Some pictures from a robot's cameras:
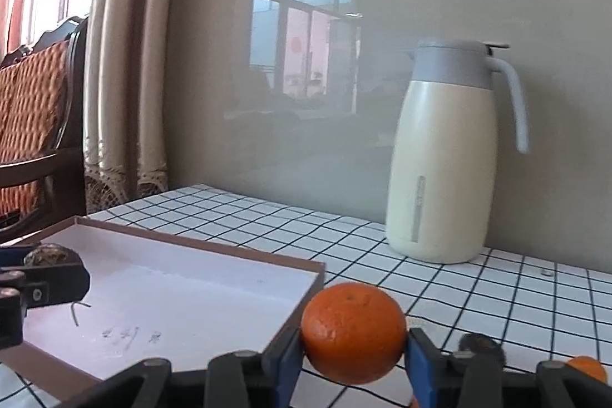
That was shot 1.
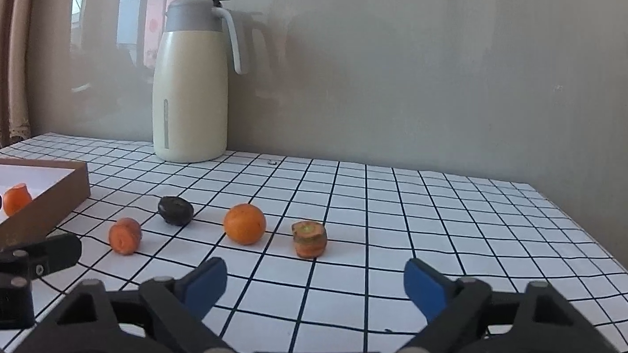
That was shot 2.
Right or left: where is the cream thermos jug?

Left.

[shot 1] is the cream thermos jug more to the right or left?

Right.

